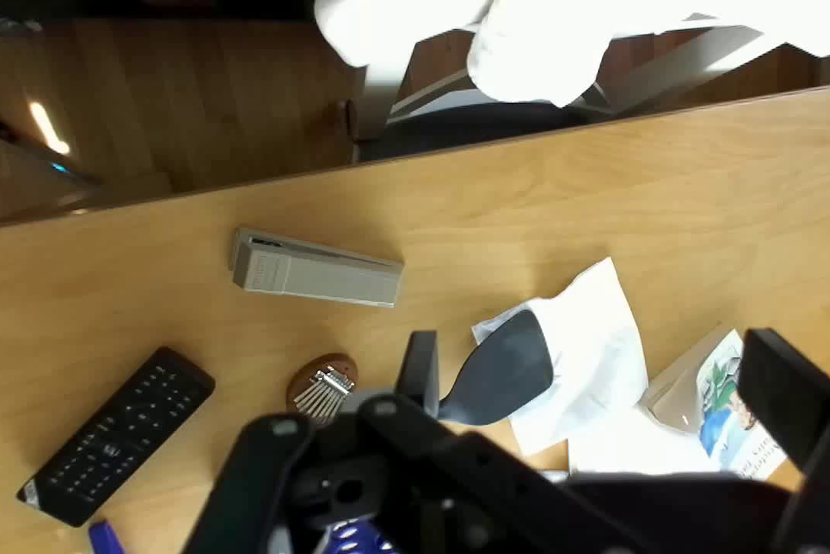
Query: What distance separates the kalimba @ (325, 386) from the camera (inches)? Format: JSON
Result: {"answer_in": 19.5}
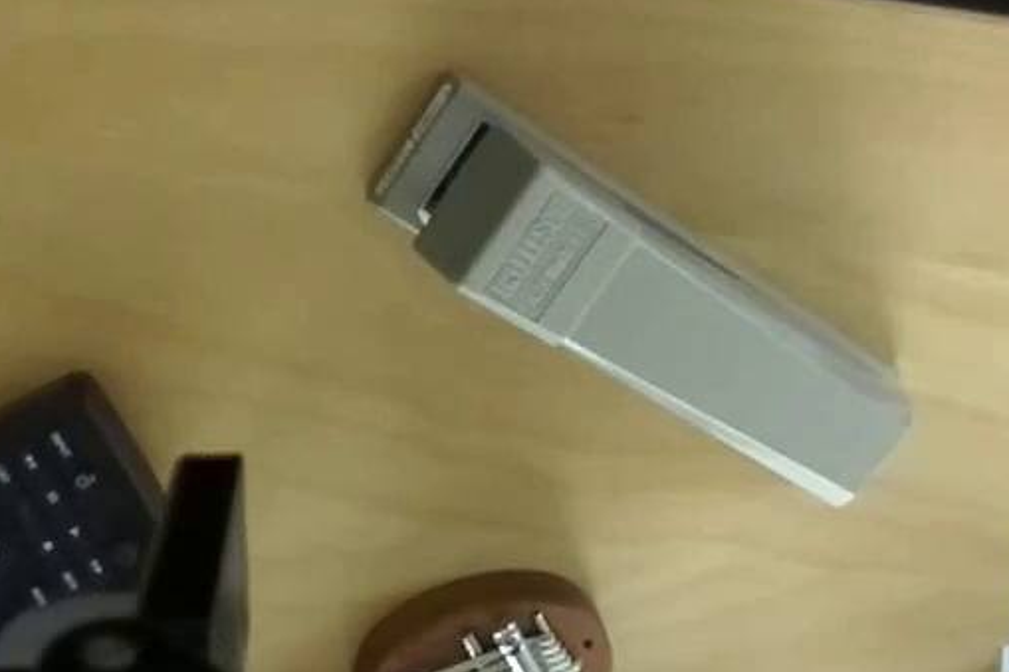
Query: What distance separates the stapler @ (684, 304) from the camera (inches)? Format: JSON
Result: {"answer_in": 12.4}
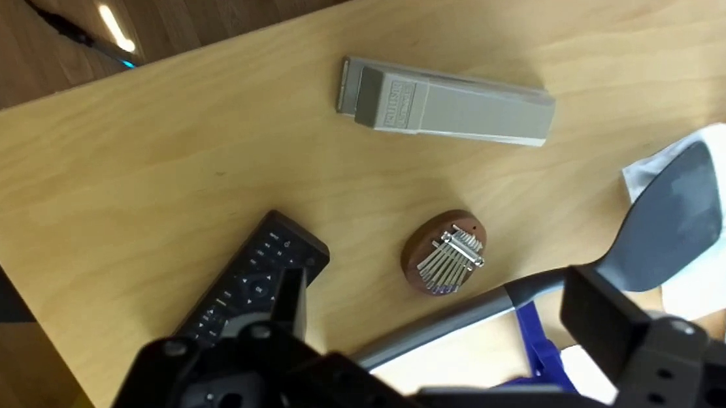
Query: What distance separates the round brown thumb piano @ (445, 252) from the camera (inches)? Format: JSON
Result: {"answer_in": 13.8}
